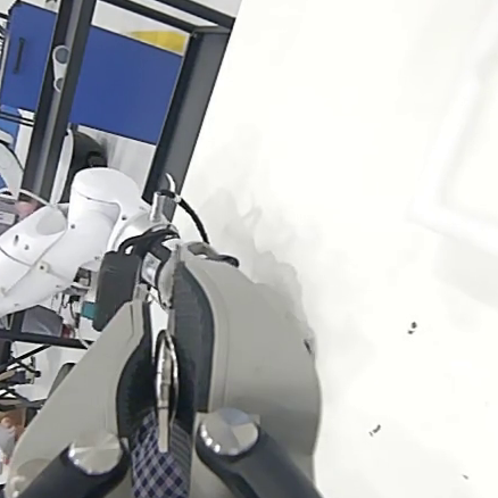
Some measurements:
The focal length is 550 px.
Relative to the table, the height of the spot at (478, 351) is 0.0 cm.
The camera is 31.9 cm above the table.
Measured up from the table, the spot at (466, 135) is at 3.8 cm.
